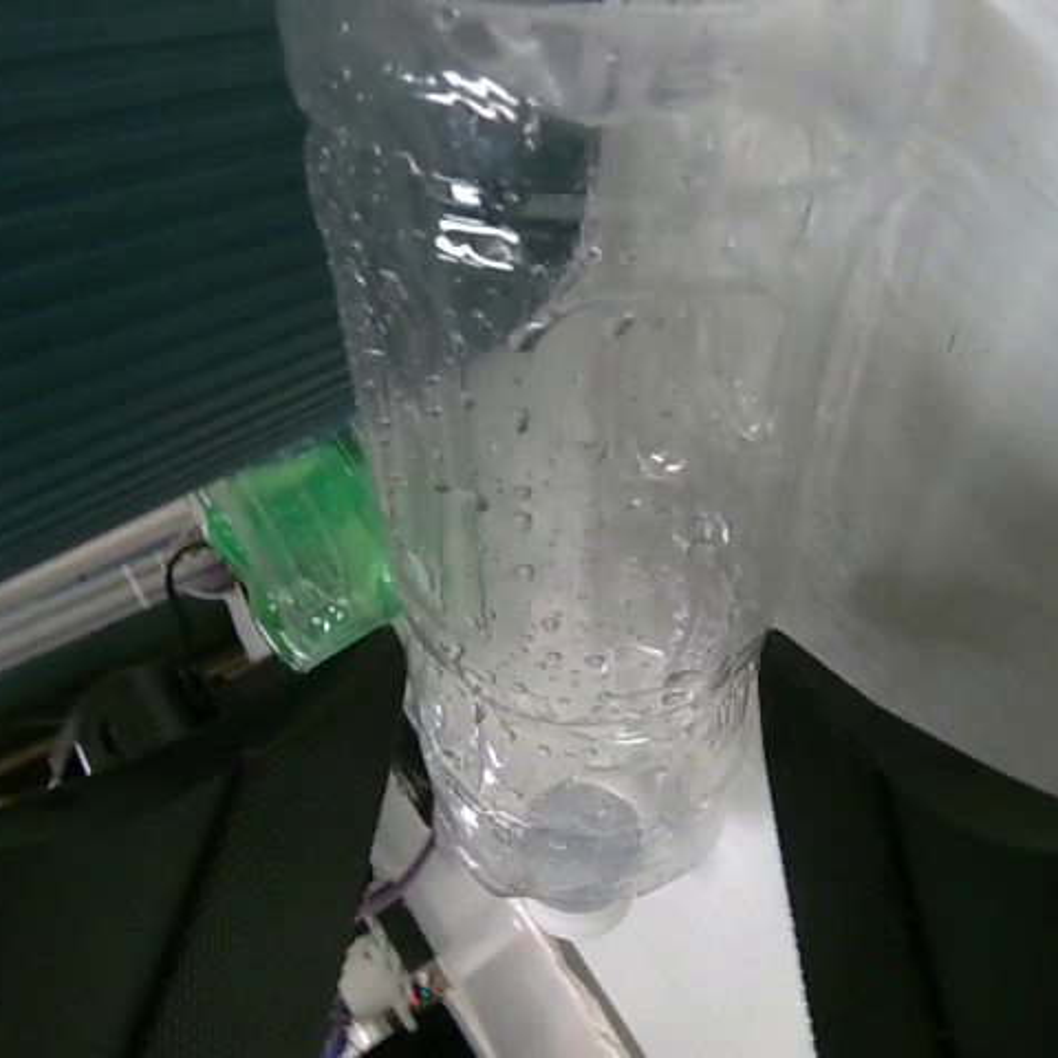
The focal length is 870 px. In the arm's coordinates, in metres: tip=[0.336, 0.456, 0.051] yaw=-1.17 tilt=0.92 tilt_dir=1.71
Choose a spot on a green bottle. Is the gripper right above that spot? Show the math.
Green bottle: pixel (294, 523)
Where the gripper would land: (583, 638)
Offset right in the image ≈ -0.167 m
Offset up in the image ≈ -0.076 m (measured in the arm's xy plane; from this camera angle, the point appears above the landing spot)
Image right, in the arm's axes = (cos(yaw), sin(yaw)) = (cos(-1.17), sin(-1.17)) = (0.390, -0.921)
Image up, in the arm's axes = (-sin(yaw), cos(yaw)) = (0.921, 0.390)
Move = offset right * image right + offset up * image up = -0.167 * (0.390, -0.921) + (-0.076) * (0.921, 0.390) = (-0.135, 0.124) m
Target = tip + move = (0.336, 0.456) + (-0.135, 0.124) = (0.201, 0.580) m
Length of the move = sqrt((-0.135)^2 + 0.124^2) = 0.183 m
Lined up (within 0.02 m)? 0.183 >= 0.02, so no
